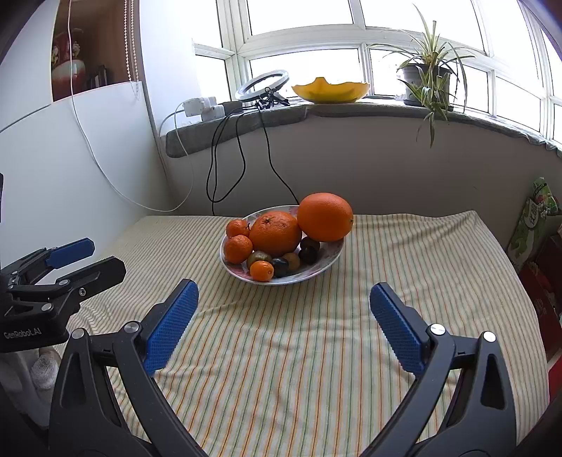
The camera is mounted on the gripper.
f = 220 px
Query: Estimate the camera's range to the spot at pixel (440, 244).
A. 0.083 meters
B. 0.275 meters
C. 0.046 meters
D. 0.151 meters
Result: B.
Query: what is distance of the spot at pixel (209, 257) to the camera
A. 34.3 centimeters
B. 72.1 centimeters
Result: A.
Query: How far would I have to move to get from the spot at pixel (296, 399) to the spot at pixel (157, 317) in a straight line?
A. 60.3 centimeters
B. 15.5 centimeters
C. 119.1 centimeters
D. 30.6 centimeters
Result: B.
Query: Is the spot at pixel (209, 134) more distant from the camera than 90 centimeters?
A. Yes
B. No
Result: B.
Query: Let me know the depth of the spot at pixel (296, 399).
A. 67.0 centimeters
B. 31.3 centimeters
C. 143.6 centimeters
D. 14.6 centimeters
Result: D.
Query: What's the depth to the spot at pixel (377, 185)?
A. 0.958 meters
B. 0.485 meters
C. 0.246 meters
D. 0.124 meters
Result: B.
